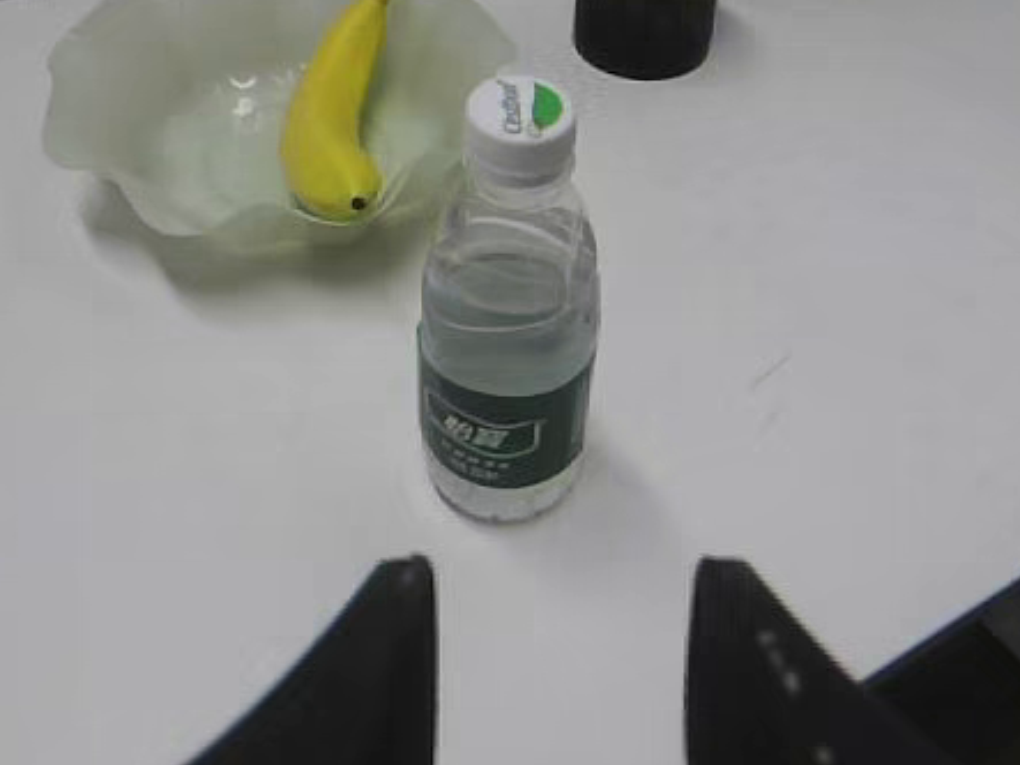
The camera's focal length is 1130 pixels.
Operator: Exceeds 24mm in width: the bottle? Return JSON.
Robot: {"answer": true}
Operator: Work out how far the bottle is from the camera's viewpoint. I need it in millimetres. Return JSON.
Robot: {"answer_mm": 334}
